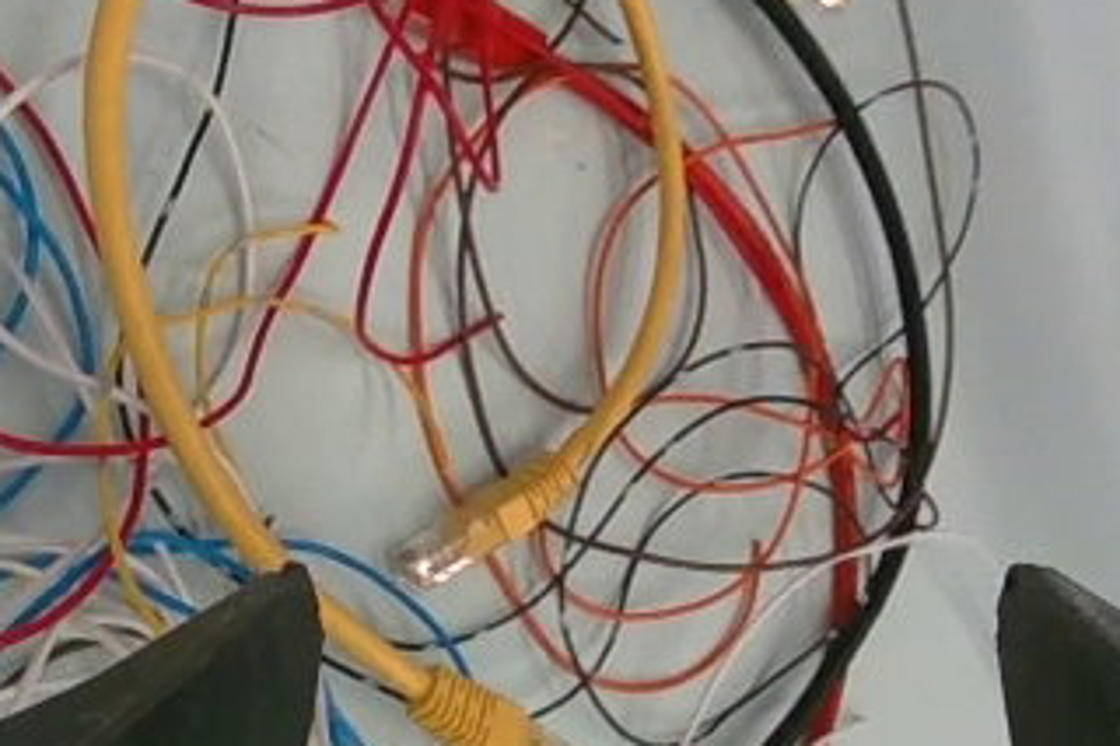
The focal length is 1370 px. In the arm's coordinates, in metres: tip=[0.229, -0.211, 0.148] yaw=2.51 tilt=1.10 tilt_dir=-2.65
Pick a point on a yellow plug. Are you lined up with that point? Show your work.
Yellow plug: pixel (474, 723)
Where the gripper would land, going straight down: (189, 565)
Gap right in the image ≈ 0.043 m
Gap up in the image ≈ -0.030 m
Image right, in the arm's axes = (cos(yaw), sin(yaw)) = (cos(2.51), sin(2.51)) = (-0.807, 0.590)
Image up, in the arm's axes = (-sin(yaw), cos(yaw)) = (-0.590, -0.807)
Move = gap right × image right + gap up × image up = 0.043 × (-0.807, 0.590) + (-0.030) × (-0.590, -0.807) = (-0.017, 0.050) m
New position = tip + move = (0.229, -0.211) + (-0.017, 0.050) = (0.212, -0.161) m
Distance to move = √((-0.017)² + 0.050²) = 0.053 m
Lined up (within 0.02 m)? 0.053 ≥ 0.02, so no
